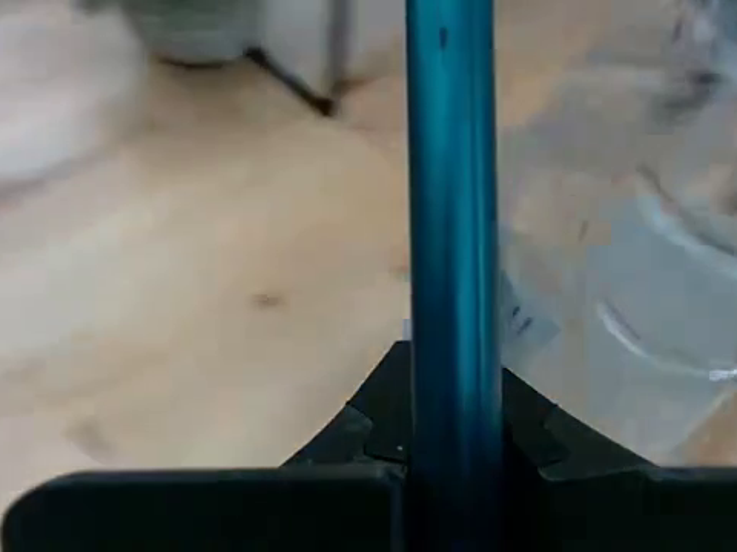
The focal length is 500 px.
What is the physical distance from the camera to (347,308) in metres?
0.257

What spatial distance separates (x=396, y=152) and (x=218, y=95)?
12.1 cm

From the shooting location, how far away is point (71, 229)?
265mm

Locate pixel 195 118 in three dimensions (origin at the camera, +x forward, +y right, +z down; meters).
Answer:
(0.315, -0.107, -0.098)

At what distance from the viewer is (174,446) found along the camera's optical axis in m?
0.215

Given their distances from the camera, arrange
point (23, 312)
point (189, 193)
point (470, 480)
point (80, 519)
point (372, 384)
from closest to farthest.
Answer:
1. point (80, 519)
2. point (470, 480)
3. point (372, 384)
4. point (23, 312)
5. point (189, 193)

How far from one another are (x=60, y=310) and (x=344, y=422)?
8.81 inches

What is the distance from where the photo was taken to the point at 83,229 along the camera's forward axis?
266mm

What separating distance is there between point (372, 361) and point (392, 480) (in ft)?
0.695

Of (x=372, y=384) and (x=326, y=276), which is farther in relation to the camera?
(x=326, y=276)

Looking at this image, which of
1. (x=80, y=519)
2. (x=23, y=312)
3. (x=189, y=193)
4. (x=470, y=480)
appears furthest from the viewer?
(x=189, y=193)

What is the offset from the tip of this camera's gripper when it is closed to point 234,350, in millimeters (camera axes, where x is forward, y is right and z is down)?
(131, -80, 15)

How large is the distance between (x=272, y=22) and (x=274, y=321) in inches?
9.78

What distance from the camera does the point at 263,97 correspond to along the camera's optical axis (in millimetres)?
331

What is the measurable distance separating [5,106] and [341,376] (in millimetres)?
259

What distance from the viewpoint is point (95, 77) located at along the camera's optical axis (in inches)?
12.76

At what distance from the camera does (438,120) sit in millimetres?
62

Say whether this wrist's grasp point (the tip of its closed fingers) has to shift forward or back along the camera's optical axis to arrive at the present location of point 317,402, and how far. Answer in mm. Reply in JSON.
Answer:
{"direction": "forward", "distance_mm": 122}

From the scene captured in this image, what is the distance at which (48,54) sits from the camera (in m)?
0.330

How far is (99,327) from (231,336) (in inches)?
2.40

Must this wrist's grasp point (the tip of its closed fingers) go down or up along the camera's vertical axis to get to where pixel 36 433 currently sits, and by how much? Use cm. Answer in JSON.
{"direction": "down", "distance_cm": 4.5}

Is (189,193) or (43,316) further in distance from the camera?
(189,193)

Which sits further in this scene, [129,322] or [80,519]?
[129,322]

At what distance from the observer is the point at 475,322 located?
61 mm

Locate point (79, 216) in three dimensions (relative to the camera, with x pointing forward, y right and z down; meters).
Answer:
(0.269, -0.152, -0.031)

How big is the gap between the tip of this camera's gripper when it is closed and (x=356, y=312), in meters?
0.150

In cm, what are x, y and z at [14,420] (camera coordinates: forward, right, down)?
(21.4, -14.8, 6.1)
